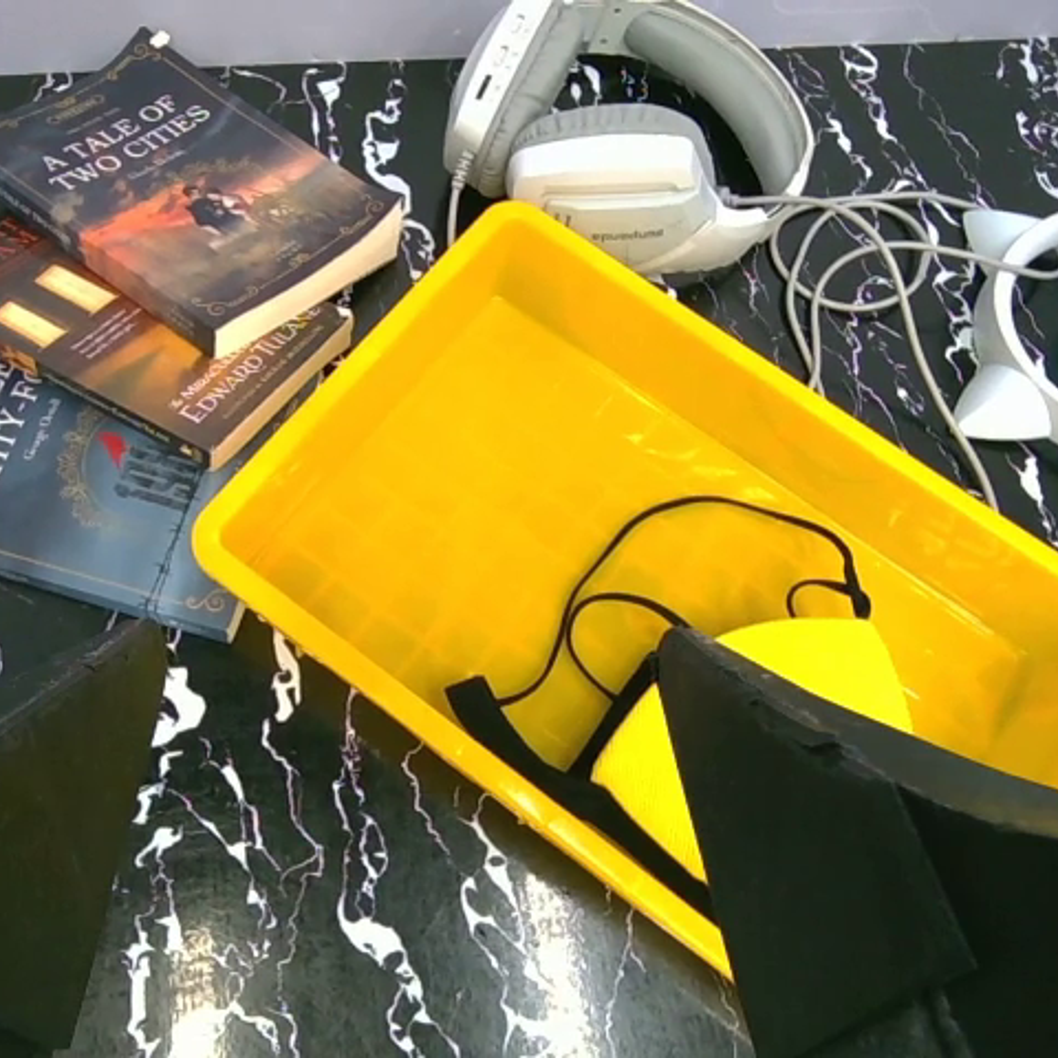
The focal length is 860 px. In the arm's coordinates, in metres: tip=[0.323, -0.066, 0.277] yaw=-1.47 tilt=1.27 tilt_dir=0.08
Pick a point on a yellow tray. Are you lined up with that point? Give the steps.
Yellow tray: pixel (488, 441)
Spot straight below the gripper: (377, 807)
Gap right in the image: about 0.052 m
Gap up in the image: about 0.185 m
Image right, in the arm's axes = (cos(yaw), sin(yaw)) = (cos(-1.47), sin(-1.47)) = (0.101, -0.995)
Image up, in the arm's axes = (-sin(yaw), cos(yaw)) = (0.995, 0.101)
Move = gap right * image right + gap up * image up = 0.052 * (0.101, -0.995) + 0.185 * (0.995, 0.101) = (0.189, -0.033) m
Goal = tip + move = (0.323, -0.066) + (0.189, -0.033) = (0.512, -0.099) m
Length of the move = sqrt(0.189^2 + (-0.033)^2) = 0.192 m
Lined up (within 0.02 m)? 0.192 >= 0.02, so no
